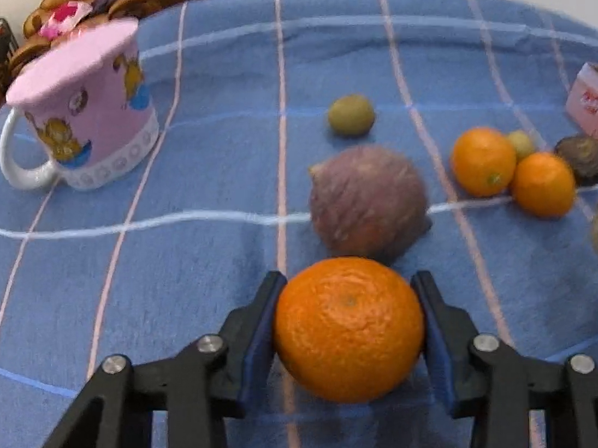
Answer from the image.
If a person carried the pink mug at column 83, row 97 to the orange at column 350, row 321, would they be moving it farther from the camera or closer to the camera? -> closer
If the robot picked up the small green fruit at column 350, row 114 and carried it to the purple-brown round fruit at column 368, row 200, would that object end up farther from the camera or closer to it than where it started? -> closer
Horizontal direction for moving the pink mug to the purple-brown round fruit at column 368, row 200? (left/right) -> right
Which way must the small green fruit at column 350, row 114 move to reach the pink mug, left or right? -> left
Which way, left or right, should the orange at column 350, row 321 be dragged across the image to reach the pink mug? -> left
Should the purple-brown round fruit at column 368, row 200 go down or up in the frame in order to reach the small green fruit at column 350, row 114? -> up
